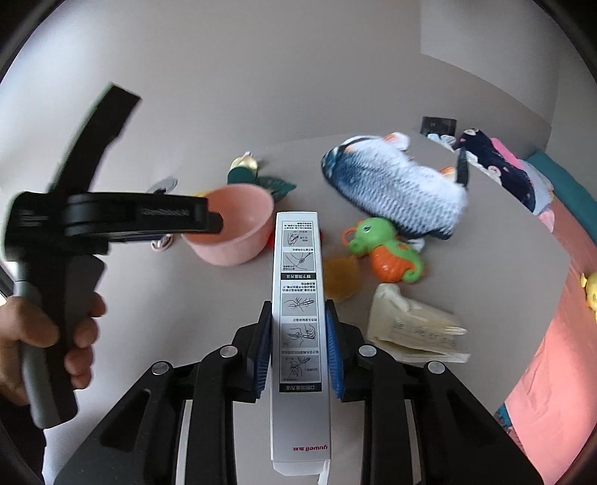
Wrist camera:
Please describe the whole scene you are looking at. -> A black gripper holds a long white printed carton upright above a grey surface, while a hand at the left grips a black handle-like device. Behind the carton are a pink bowl, a green and orange toy, a grey plush toy and a cream packet. On the right, there is pink fabric with some folded or piled cloth further back.
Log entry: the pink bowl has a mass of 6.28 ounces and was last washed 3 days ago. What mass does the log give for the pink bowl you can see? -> The log gives the pink bowl's mass as 6.28 ounces.
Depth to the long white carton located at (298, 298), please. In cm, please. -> 11.2
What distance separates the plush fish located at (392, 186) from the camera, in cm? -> 18.4
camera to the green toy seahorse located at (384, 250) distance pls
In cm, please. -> 18.7
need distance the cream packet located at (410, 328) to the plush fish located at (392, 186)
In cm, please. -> 11.9
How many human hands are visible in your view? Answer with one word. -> One
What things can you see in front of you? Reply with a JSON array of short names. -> ["long white carton", "pink bowl", "green and orange toy seahorse", "grey plush toy", "cream packet", "black gripper", "hand holding a black handle", "grey surface", "pile of fabric"]
